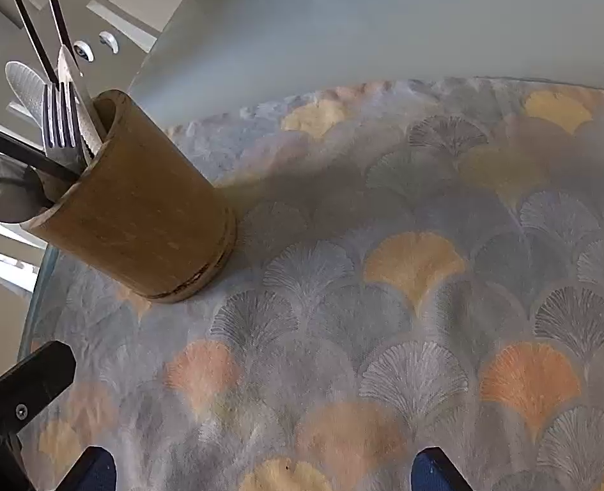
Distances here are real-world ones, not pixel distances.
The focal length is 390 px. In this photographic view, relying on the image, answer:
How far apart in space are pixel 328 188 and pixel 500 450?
0.191 m

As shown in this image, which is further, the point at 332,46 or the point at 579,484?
the point at 332,46

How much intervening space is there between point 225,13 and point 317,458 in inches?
22.87

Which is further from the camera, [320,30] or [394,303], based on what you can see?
[320,30]

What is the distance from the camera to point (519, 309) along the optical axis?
19.2cm

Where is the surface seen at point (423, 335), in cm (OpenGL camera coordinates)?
(6.6, -4.5, -20.1)

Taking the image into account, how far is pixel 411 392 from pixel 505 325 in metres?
0.064

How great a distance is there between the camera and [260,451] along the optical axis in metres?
0.194

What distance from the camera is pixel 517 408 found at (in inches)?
6.57

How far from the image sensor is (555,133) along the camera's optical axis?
9.41 inches

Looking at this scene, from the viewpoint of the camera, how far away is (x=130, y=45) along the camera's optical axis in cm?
62.0

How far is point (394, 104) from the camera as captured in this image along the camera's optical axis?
0.288m

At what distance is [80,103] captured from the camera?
154mm

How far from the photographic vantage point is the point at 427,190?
0.806 ft

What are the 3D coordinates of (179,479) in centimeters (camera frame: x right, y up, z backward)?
(-7.2, -13.7, -19.5)

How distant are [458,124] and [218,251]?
0.194 metres

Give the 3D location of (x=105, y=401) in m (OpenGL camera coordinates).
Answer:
(-0.141, -0.106, -0.239)

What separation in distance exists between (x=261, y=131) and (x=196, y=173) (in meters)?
0.098

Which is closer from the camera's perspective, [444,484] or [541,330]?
[444,484]

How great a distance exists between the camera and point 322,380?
205 mm

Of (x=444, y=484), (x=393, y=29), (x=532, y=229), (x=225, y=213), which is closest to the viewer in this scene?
(x=444, y=484)

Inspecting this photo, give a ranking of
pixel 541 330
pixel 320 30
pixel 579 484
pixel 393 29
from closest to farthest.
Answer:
1. pixel 579 484
2. pixel 541 330
3. pixel 393 29
4. pixel 320 30

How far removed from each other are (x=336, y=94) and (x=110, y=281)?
0.241 metres
